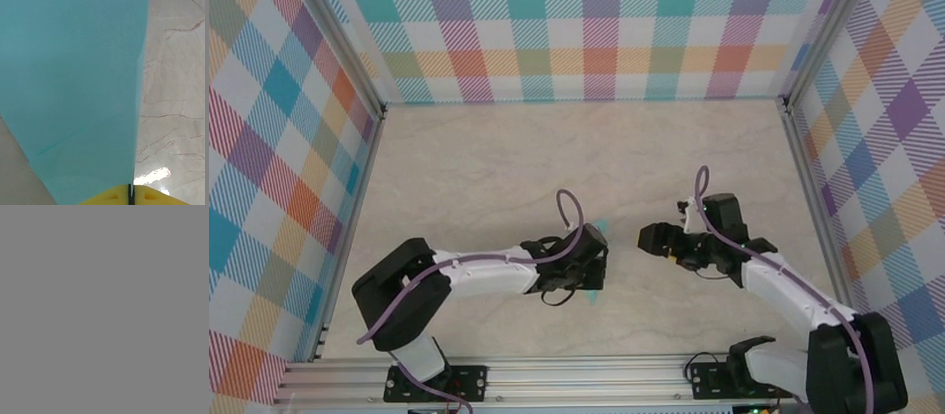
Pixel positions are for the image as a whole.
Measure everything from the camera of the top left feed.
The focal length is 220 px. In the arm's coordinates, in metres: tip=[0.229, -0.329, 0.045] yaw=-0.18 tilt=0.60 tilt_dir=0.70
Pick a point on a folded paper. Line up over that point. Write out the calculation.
Folded paper: pixel (67, 81)
Spot straight below the gripper: (111, 180)
Error right in the image ≈ -0.024 m
Error up in the image ≈ 0.052 m
Image right, in the arm's axes = (cos(yaw), sin(yaw)) = (cos(-0.18), sin(-0.18)) = (0.984, -0.179)
Image up, in the arm's axes = (-sin(yaw), cos(yaw)) = (0.179, 0.984)
Move = error right * image right + error up * image up = -0.024 * (0.984, -0.179) + 0.052 * (0.179, 0.984) = (-0.014, 0.055) m
New position = tip + move = (0.229, -0.329) + (-0.014, 0.055) = (0.215, -0.274) m
Length of the move = sqrt((-0.014)^2 + 0.055^2) = 0.057 m
Lined up before moving (within 0.02 m)? 0.057 >= 0.02, so no
